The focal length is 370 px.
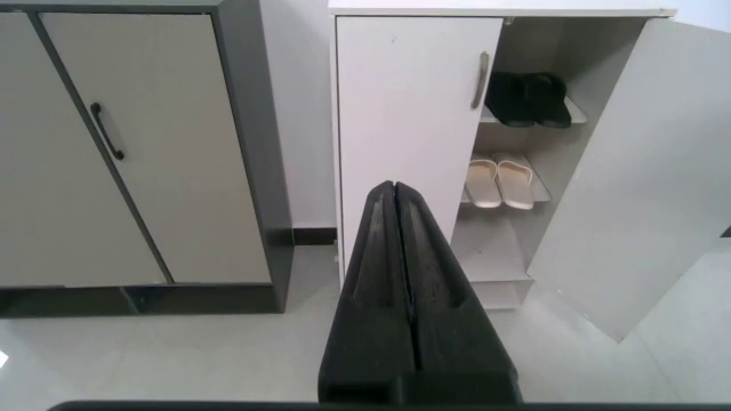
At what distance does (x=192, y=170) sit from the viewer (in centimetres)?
77.9

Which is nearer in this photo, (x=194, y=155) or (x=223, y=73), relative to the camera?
(x=223, y=73)

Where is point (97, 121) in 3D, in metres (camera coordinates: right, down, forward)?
(-0.488, -0.165, 0.692)

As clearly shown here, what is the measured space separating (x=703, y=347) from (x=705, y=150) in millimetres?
825

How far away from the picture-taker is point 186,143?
73.5cm

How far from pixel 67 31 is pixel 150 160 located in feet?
0.819

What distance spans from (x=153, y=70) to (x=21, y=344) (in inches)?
37.55

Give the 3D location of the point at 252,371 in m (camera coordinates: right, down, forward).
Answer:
(-0.291, 0.437, 1.011)

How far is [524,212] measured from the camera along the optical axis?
108.9 centimetres

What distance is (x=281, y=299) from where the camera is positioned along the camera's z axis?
1.108 meters

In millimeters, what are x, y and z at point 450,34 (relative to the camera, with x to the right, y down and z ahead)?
(148, -289, 613)

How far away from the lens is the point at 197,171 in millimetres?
779

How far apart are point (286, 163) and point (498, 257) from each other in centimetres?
69.5

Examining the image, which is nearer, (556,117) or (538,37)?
(556,117)

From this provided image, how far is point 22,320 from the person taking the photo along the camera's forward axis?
1102mm

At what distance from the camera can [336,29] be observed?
0.594 meters

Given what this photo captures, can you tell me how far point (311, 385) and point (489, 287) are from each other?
1.973 ft

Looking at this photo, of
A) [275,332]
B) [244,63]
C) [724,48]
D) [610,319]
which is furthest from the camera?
[275,332]

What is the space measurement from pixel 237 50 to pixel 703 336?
4.929 feet

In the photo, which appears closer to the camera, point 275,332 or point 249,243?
point 249,243

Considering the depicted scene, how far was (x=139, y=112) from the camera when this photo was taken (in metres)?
0.689

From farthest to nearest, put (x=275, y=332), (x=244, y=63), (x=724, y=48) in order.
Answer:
(x=275, y=332) > (x=244, y=63) > (x=724, y=48)

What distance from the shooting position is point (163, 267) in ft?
3.213
